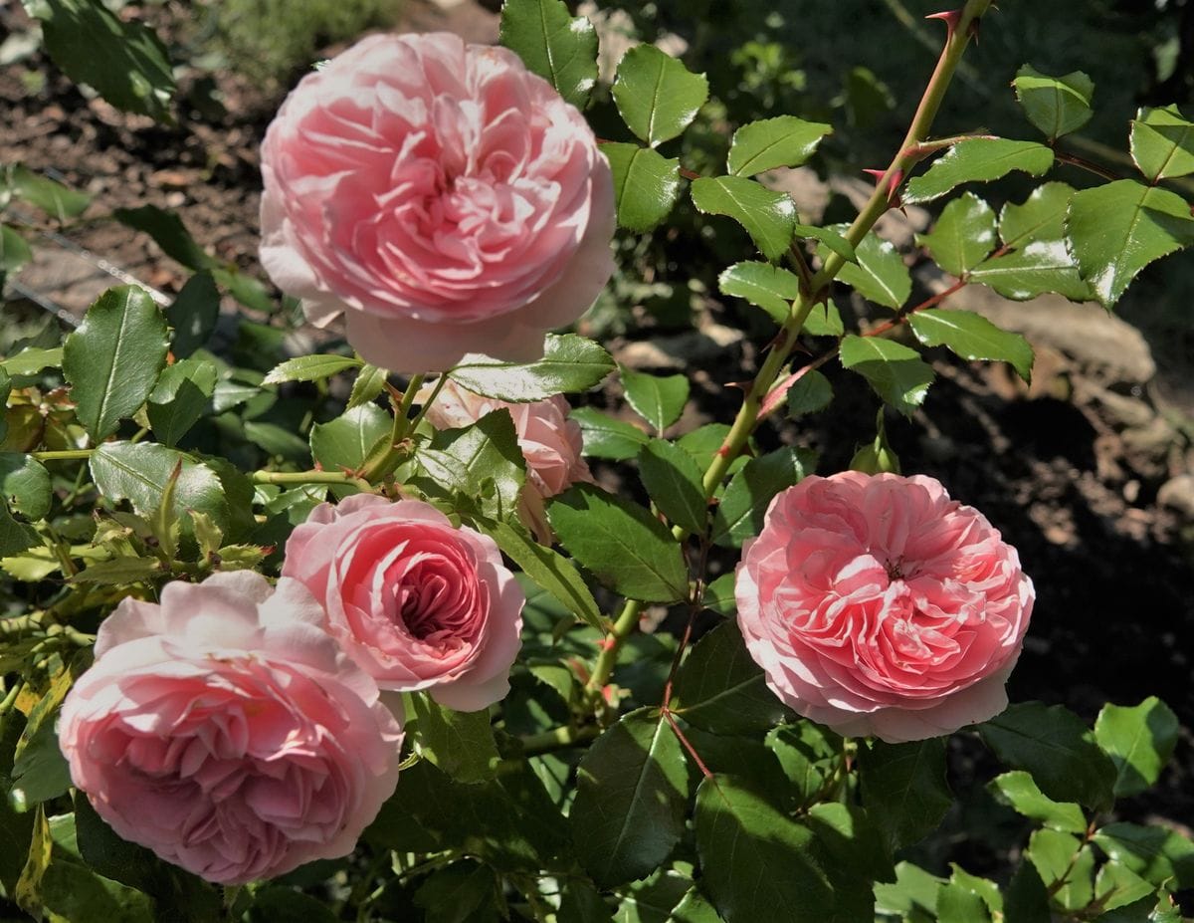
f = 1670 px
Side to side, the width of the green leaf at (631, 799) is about 31 mm.
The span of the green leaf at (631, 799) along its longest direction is 52 mm.
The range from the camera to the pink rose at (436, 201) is 368 mm.
